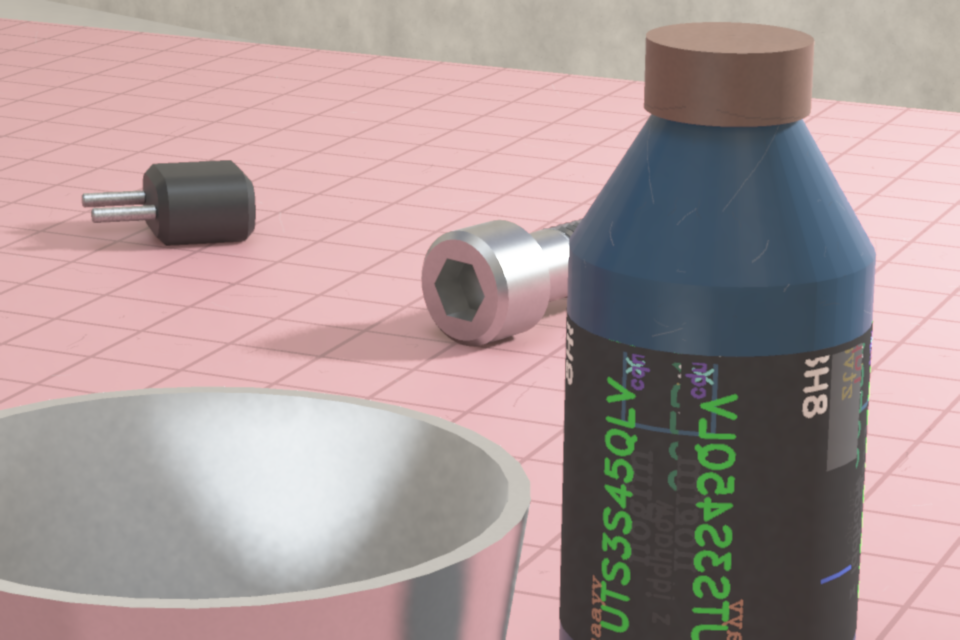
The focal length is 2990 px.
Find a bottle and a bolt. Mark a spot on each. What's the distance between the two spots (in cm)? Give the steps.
Bottle: at (717, 361), depth ~ 52.0 cm
Bolt: at (494, 279), depth ~ 77.3 cm
Gap across the image ~ 4.2 cm
Depth gap = 77.3 - 52.0 = 25.3 cm
Straight-line distance = sqrt(gap across the image**2 + depth gap**2) = sqrt(4.2**2 + 25.3**2) = 25.6 cm
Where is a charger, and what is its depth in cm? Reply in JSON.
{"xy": [185, 203], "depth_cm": 87.3}
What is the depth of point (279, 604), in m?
0.363
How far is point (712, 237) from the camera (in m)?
0.519
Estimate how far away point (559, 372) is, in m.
0.766
